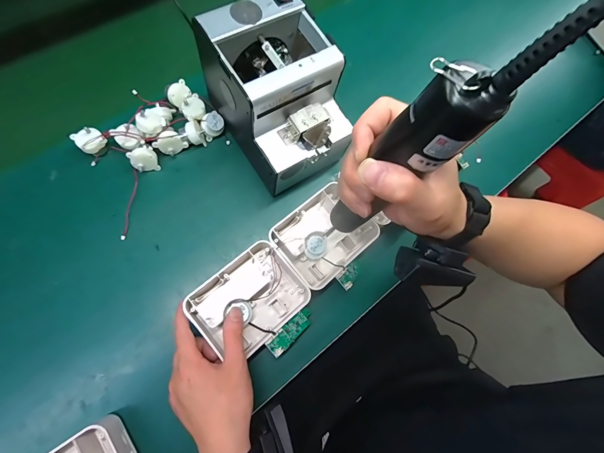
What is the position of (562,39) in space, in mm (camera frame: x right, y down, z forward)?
(101, -72, 116)

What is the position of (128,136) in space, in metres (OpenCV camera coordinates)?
(-0.225, -0.117, 0.390)

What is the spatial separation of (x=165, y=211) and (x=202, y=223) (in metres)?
0.05

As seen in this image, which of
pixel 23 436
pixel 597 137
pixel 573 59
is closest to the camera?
pixel 23 436

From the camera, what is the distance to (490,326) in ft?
2.68

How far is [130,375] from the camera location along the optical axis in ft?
1.17

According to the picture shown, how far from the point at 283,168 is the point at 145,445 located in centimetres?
36.2

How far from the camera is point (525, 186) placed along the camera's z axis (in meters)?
1.38

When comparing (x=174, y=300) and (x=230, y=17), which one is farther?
(x=174, y=300)

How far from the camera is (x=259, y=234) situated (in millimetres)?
426

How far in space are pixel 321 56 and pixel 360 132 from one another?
0.18 meters

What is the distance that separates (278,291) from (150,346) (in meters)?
0.17

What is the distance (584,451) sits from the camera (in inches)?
7.17

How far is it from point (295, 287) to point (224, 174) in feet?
0.64

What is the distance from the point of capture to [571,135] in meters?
0.84

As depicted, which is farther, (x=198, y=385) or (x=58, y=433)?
(x=58, y=433)

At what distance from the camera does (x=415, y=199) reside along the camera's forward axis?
0.612ft

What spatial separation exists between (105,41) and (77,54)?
0.234 ft

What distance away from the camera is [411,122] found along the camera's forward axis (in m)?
0.17

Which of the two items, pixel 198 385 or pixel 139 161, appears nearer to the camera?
pixel 198 385

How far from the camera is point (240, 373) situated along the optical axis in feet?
1.02

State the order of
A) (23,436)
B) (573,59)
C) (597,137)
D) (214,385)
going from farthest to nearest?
(597,137), (573,59), (23,436), (214,385)

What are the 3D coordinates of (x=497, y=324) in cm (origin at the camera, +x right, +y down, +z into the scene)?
(52.4, 26.2, 80.7)
